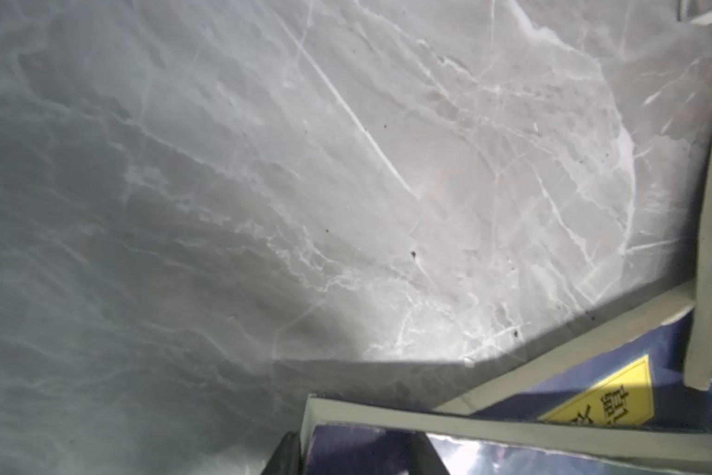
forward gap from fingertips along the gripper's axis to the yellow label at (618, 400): 3.7 centimeters
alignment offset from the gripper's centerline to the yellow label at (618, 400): 11.7 centimeters right, 2.1 centimeters down
